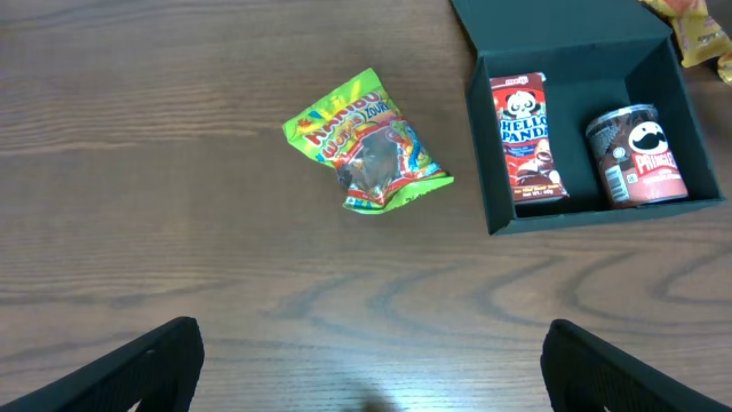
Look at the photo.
- The surface at [58, 104] or the surface at [215, 333]: which one is farther away from the camera?
= surface at [58, 104]
- What's the distance from my viewpoint to the surface at [380, 298] in centimeters?
= 41.5
- What is the depth value of the surface at [678, 218] in centimeters?
= 41.5
- How far does the camera sit from the surface at [211, 308] in centimeters?
= 42.4
- Estimate how far from the lens the surface at [378, 319] is. Give it in centimeters.
= 41.0
- distance from camera to the surface at [238, 228] in centimeters?
= 44.4
- Distance, the surface at [378, 319] to the surface at [380, 298] in centimeters?
= 2.4
